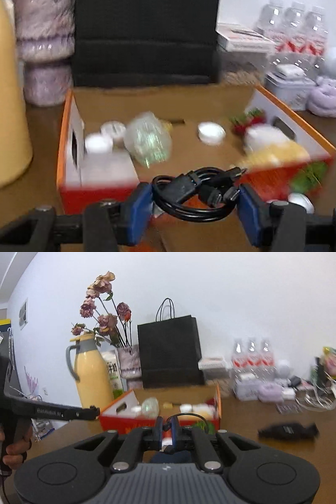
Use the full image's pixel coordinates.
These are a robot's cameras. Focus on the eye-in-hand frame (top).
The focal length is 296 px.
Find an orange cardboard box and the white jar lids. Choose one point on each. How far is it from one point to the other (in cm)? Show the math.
Orange cardboard box: pixel (67, 135), depth ≈ 31.9 cm
White jar lids: pixel (211, 132), depth ≈ 46.1 cm
Difference in the image plane ≈ 17.4 cm
Depth difference = 46.1 - 31.9 = 14.2 cm
Total distance = sqrt(difference in the image plane^2 + depth difference^2) = sqrt(17.4^2 + 14.2^2) = 22.5 cm
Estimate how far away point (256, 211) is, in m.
0.109
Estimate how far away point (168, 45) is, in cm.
51.2
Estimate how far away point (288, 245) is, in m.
0.073
